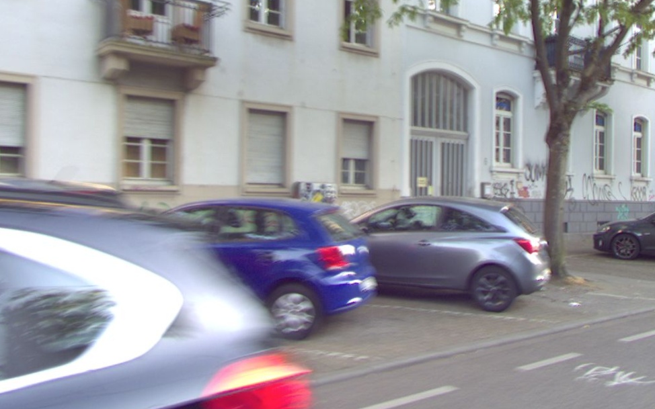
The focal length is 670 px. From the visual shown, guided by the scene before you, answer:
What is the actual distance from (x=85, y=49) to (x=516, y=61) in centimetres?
1211

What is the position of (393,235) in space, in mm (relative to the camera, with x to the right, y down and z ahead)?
(946, 423, 9518)

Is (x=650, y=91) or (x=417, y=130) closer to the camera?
(x=417, y=130)

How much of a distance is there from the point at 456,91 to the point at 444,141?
1.37m

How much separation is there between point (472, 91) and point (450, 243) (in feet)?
30.7

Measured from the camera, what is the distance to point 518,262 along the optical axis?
883 centimetres

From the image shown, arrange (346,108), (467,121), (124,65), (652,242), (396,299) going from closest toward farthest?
(396,299) < (124,65) < (346,108) < (652,242) < (467,121)

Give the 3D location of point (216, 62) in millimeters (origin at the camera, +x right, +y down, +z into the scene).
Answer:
(-2105, -2603, 12689)

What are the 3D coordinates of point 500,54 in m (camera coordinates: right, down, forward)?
(4.76, -3.98, 18.25)

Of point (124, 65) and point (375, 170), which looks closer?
point (124, 65)

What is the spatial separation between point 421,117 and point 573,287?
895 cm

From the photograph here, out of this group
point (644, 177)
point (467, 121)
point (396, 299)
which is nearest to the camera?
point (396, 299)

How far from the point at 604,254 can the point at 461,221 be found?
908 cm

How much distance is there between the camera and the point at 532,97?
1914cm

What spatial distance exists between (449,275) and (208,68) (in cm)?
577

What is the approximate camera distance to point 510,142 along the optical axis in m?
19.1

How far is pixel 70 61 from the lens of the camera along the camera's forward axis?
36.0 ft

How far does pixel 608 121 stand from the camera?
22.3m

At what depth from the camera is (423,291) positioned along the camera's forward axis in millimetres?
10276

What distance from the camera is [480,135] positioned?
1765 cm

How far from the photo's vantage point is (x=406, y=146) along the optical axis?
628 inches

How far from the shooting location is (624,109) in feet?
74.2

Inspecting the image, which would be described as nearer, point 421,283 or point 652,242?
point 421,283
